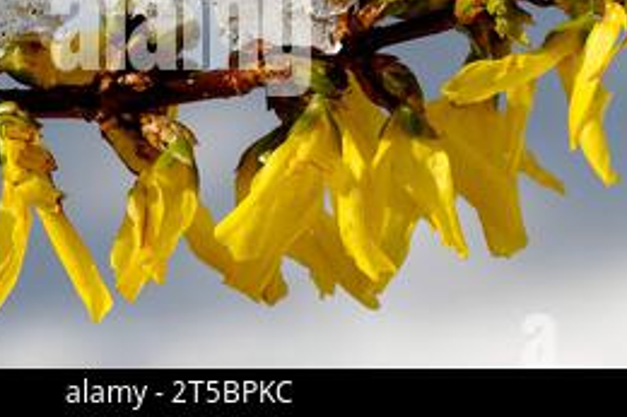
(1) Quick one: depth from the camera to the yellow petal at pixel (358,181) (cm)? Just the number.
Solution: 32
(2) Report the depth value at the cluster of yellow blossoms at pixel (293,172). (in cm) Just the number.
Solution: 32
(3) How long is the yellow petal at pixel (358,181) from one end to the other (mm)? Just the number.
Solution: 22
